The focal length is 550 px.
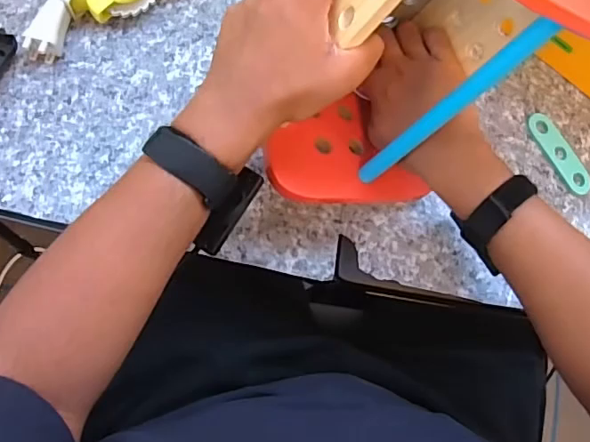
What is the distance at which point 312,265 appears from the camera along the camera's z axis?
46.9cm

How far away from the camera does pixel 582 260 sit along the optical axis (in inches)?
13.69

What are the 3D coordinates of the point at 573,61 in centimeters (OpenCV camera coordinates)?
(31.8, -17.8, 54.4)

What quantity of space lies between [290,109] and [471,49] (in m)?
0.178

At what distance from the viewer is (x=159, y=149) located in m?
0.330

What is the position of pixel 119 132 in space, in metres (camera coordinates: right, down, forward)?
(-0.161, -0.081, 0.481)

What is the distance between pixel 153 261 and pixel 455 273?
28.0cm

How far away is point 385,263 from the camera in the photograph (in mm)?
478

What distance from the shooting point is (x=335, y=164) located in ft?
1.440

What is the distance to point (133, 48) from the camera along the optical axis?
50.7cm

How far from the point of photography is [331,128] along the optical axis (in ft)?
1.476

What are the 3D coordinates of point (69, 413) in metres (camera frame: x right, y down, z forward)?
(-0.142, 0.123, 0.310)

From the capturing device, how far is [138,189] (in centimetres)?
32.2

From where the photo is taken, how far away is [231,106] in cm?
34.0
